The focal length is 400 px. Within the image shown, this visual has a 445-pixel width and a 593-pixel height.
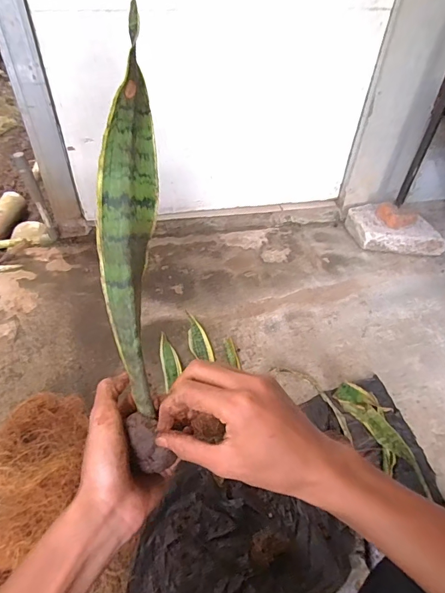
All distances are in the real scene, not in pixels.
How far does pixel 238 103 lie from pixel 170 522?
1.05 metres

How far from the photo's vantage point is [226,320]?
3.316 ft

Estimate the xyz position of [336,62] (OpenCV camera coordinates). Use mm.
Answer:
(296, -607, 1040)

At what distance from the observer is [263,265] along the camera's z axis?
116.7 centimetres

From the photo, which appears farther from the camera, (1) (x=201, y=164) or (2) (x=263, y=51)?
(1) (x=201, y=164)

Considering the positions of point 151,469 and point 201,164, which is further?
point 201,164

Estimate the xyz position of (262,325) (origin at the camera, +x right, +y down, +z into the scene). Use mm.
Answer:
(101, 72, 1003)

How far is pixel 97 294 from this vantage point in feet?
3.49

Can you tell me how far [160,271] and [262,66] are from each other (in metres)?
0.62

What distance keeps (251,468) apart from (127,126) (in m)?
0.25

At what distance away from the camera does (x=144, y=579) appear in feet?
2.02

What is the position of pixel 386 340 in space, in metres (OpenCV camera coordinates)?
(0.404, 0.108, 0.975)

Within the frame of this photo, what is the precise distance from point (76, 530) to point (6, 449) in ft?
1.78

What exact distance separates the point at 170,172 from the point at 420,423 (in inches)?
36.12

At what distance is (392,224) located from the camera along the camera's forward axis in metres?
1.18

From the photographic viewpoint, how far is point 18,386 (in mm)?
865

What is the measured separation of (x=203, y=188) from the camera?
122.7cm

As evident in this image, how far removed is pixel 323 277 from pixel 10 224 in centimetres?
107.1

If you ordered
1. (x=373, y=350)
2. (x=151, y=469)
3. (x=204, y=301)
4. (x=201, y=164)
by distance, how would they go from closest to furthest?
(x=151, y=469) → (x=373, y=350) → (x=204, y=301) → (x=201, y=164)

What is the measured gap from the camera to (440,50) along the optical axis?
1.02 metres

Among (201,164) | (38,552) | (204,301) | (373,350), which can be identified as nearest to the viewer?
(38,552)

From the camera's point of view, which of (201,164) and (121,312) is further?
(201,164)

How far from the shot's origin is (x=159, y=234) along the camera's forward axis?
1218 mm
